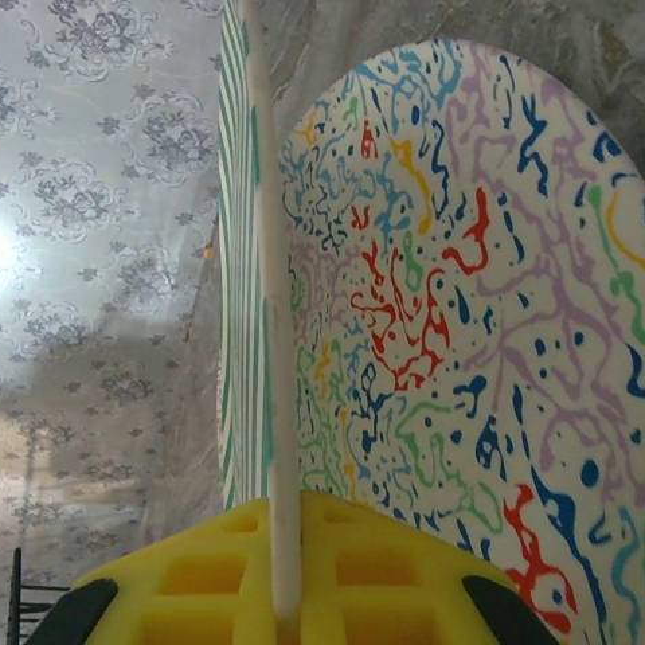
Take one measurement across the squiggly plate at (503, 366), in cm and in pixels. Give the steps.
Real size: about 14.3 cm
Edge pixels: (481, 46), (515, 581)
Size in pixels = sqrt((515 - 481)^2 + (581 - 46)^2) = 536 px
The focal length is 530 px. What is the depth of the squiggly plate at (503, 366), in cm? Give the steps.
Depth = focal length * real size / size in pixels = 530 * 14.3 / 536 = 14.1 cm
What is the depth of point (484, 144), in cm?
14.9
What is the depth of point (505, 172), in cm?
14.3
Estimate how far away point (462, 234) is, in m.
0.16
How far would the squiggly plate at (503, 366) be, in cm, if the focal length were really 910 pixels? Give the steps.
Depth = focal length * real size / size in pixels = 910 * 14.3 / 536 = 24.3 cm
